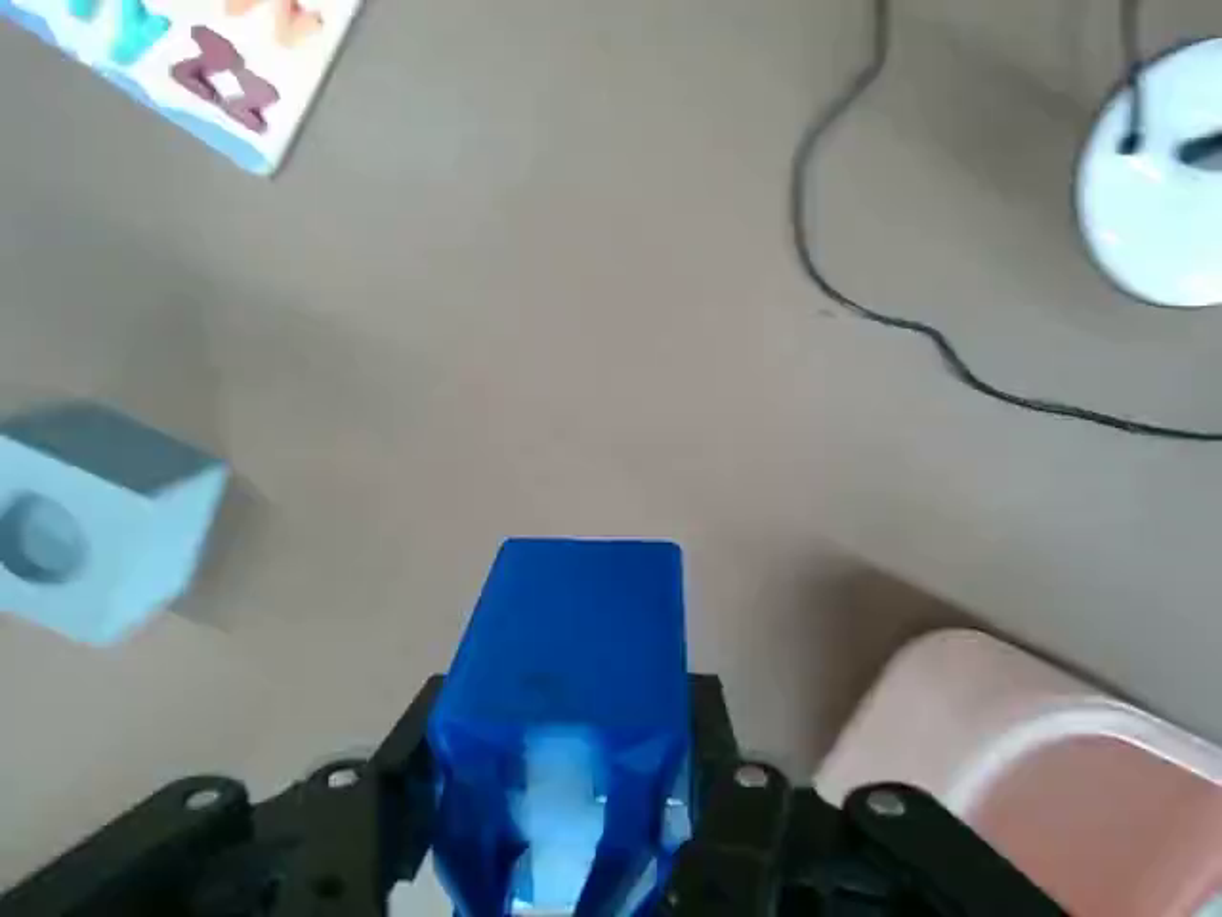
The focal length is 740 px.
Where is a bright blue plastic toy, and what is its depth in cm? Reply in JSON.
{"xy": [558, 726], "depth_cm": 12.2}
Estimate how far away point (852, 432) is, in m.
0.444
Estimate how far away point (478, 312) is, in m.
0.426
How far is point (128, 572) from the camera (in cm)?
38.5
